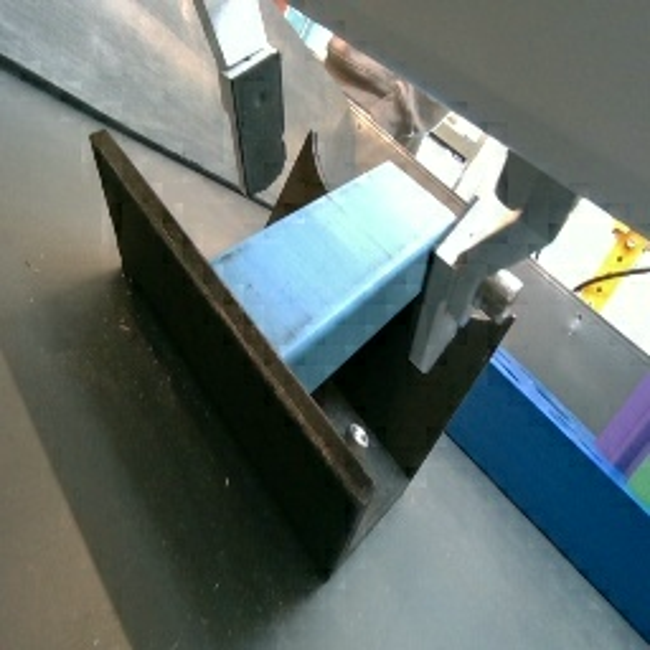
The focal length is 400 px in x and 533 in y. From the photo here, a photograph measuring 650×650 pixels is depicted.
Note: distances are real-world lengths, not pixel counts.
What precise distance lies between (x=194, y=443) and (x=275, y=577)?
0.123 ft

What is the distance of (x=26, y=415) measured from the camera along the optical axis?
0.09 m

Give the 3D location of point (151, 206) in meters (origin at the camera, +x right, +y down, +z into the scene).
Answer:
(-0.048, -0.025, 0.113)

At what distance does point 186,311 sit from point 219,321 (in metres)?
0.02

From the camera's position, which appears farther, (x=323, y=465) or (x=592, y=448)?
(x=592, y=448)

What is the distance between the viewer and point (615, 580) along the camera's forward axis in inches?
10.01

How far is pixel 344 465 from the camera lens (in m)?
0.08

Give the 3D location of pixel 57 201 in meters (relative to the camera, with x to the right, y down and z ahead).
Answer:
(-0.107, -0.038, 0.161)

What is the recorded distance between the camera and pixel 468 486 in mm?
240

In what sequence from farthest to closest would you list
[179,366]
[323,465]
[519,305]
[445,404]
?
[519,305] → [445,404] → [179,366] → [323,465]

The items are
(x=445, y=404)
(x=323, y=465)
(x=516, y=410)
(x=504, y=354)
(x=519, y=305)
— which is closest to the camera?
(x=323, y=465)

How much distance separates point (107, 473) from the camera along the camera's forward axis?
3.61 inches

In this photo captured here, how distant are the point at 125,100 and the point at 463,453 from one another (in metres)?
0.31

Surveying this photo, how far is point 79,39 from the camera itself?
25.6cm

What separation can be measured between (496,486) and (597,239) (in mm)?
2173

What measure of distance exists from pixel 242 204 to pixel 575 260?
2161 millimetres

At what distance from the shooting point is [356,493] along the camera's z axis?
80mm

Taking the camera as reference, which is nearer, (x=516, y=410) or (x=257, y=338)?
(x=257, y=338)

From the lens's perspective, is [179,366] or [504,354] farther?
[504,354]

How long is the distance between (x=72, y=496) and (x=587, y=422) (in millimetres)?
576

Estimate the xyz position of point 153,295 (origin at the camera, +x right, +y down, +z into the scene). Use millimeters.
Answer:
(-56, -8, 136)

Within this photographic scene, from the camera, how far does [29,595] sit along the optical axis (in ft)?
0.22

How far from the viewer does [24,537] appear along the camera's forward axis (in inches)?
2.85
